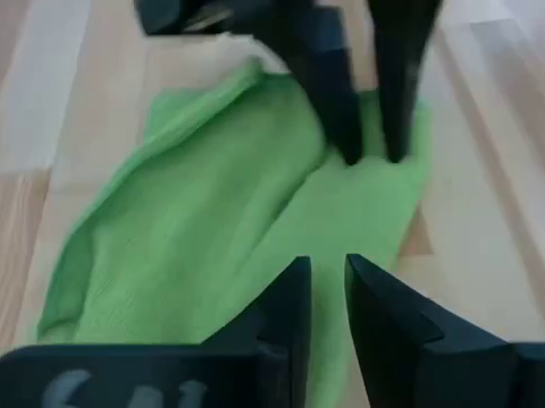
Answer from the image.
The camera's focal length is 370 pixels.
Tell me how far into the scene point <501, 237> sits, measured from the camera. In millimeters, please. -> 156 millimeters
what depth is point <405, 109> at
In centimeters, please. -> 15.5 centimeters
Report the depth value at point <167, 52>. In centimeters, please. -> 23.5 centimeters
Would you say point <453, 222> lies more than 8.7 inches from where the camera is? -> no
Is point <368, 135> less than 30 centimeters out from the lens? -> yes
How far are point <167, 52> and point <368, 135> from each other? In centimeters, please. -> 14.1 centimeters
